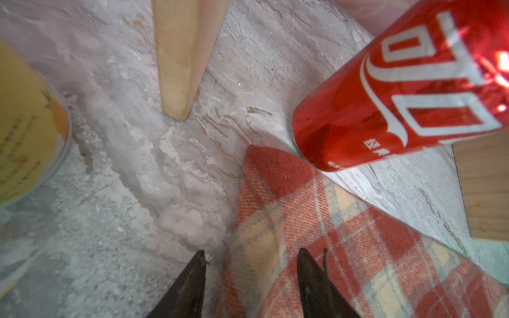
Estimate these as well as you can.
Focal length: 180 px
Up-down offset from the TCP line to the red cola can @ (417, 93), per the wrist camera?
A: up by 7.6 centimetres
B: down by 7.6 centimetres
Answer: A
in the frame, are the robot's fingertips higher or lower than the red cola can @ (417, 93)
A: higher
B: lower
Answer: B
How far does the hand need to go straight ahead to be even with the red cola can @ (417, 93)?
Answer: 1.6 centimetres
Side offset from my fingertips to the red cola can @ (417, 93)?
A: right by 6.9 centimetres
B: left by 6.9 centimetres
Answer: A
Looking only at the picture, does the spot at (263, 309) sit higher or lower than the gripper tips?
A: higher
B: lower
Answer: B
